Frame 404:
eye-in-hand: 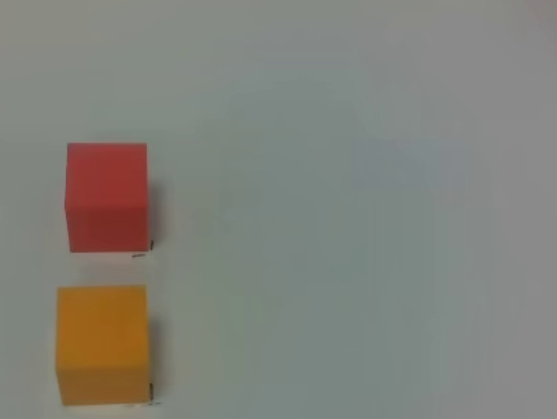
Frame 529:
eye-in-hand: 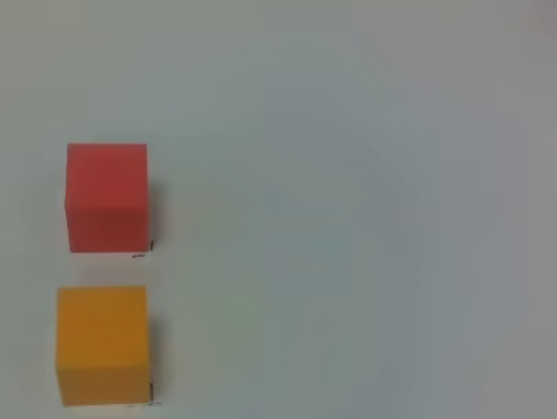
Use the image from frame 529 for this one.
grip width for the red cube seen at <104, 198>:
4.1 centimeters
